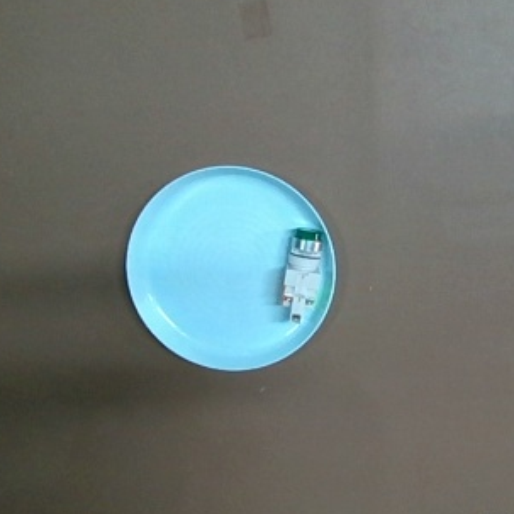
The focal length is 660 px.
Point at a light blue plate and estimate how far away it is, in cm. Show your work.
Location: (209, 245)
Edge pixels: (126, 268), (335, 268)
Span in pixels = 335 - 126 = 209 px
Actual span ≈ 18.6 cm
Depth = focal length · actual span / span in pixels = 660 · 18.6 / 209 = 58.7 cm
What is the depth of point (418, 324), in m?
0.614
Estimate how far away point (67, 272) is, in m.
0.598
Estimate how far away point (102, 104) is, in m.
0.567
